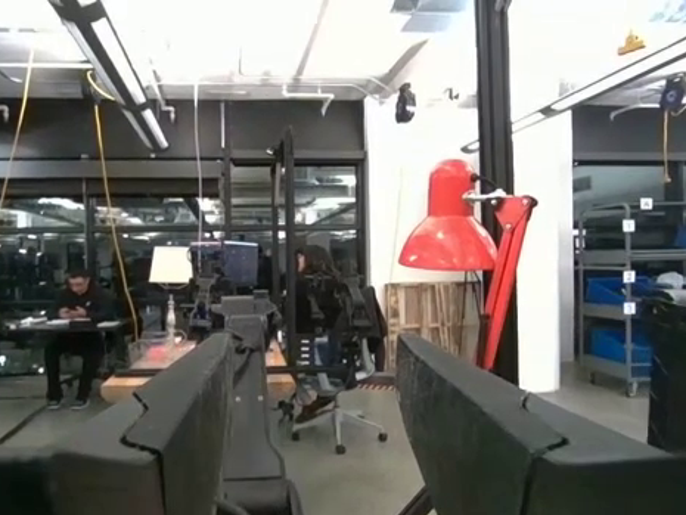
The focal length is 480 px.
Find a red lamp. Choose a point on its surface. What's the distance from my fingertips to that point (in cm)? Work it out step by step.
Where the fingertips would meet: pixel (317, 353), depth ≈ 11.0 cm
Red lamp: pixel (449, 245), depth ≈ 57.6 cm
Ahead = object depth - fingertip depth = 57.6 - 11.0 = 46.6 cm
Right of the fingertips ≈ 20.3 cm
Down from the fingertips ≈ -4.9 cm
Distance = sqrt(ahead^2 + right^2 + down^2) = sqrt(46.6^2 + 20.3^2 + (-4.9)^2) = 51.1 cm
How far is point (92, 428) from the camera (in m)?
0.06
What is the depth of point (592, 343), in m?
4.69
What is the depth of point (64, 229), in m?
4.96
